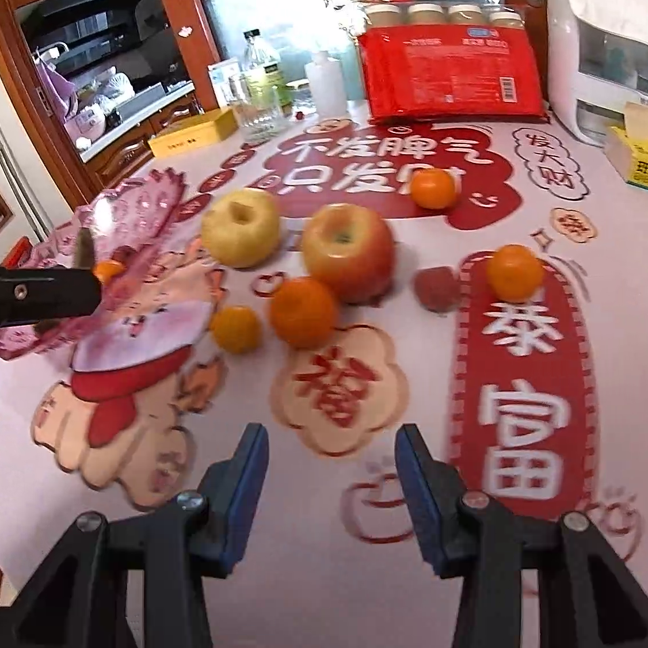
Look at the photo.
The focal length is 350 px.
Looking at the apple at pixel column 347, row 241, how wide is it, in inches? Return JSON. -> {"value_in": 2.4}
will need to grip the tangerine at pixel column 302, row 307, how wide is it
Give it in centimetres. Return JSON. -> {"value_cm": 4.3}
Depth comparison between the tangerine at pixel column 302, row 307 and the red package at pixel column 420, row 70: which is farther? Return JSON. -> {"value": "red package"}
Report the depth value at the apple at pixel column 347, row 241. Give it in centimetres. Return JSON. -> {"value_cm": 22.0}
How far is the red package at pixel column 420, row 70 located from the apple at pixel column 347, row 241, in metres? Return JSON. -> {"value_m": 0.380}
